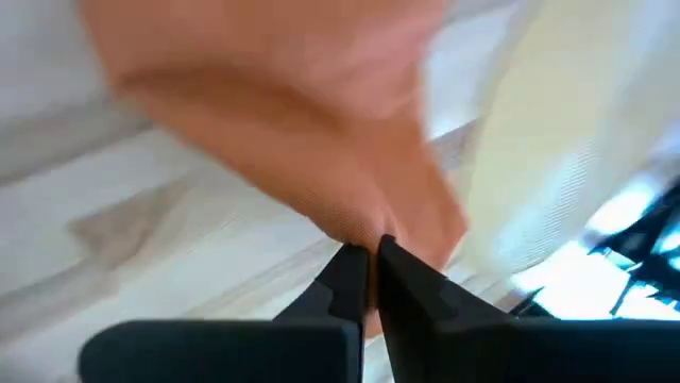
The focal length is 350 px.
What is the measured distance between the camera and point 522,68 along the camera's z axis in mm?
268

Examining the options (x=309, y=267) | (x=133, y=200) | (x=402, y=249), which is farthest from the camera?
(x=309, y=267)

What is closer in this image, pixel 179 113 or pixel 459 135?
pixel 179 113

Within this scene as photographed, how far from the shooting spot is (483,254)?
14.30 inches

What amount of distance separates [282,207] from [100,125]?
9.9 cm

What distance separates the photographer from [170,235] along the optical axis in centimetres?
17.6

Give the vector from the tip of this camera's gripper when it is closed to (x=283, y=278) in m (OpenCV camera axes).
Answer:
(-0.050, 0.037, 0.121)

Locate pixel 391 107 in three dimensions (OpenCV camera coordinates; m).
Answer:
(0.029, -0.051, 0.204)

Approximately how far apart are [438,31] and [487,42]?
0.164ft

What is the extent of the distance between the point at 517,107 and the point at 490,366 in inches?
11.50

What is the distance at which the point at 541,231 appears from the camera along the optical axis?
0.42 meters

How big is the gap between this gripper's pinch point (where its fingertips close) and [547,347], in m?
0.08

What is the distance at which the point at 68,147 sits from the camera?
137 mm

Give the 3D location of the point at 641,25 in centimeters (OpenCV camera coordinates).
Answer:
(29.0, -16.5, 33.1)

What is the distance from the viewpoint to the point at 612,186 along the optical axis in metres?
0.48

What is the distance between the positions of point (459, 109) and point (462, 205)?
0.09 metres

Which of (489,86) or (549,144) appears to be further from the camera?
(549,144)

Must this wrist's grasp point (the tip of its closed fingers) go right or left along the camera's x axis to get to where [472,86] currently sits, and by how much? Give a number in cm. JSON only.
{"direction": "right", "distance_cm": 8.3}

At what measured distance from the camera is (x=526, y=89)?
11.09 inches

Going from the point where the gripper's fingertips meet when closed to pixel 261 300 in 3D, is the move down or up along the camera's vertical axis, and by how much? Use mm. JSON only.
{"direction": "down", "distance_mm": 51}

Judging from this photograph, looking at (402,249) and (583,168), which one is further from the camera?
(583,168)

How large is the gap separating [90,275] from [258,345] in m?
0.17

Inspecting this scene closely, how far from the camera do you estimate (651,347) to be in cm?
3.5

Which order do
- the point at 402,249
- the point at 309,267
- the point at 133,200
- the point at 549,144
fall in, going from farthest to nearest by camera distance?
the point at 549,144 → the point at 309,267 → the point at 133,200 → the point at 402,249

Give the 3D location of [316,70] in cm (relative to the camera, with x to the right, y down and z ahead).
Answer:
(-1.3, -6.0, 16.7)

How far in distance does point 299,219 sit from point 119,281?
0.10m

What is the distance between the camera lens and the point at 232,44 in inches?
5.68
